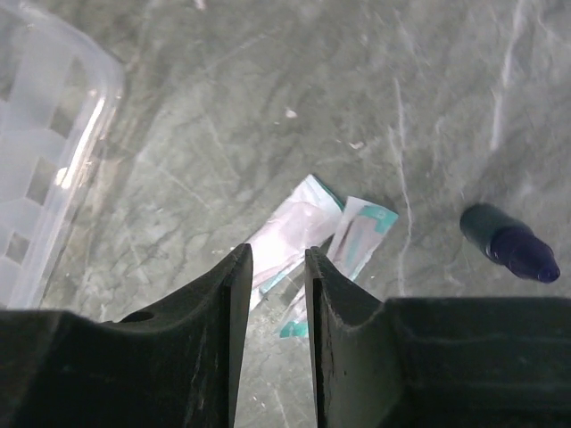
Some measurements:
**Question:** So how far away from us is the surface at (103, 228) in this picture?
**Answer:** The surface at (103, 228) sits about 7.9 in away.

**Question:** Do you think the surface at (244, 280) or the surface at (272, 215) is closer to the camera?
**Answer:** Going with the surface at (244, 280).

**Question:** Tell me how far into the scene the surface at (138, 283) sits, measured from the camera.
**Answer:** About 8.2 in.

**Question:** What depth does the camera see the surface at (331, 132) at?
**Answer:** The surface at (331, 132) sits about 6.8 in away.

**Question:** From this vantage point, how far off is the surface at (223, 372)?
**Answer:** It's 3.4 in away.

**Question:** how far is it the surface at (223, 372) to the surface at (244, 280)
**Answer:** I'd say 1.7 in.

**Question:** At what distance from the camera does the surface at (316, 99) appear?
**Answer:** Roughly 6.6 in.

